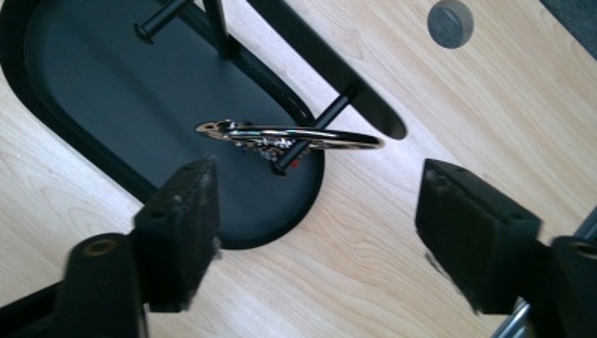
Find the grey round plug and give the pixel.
column 451, row 21
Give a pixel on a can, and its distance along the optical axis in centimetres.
Not in this picture.
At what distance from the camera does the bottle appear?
Bottle not found.
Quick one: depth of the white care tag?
No white care tag in view.
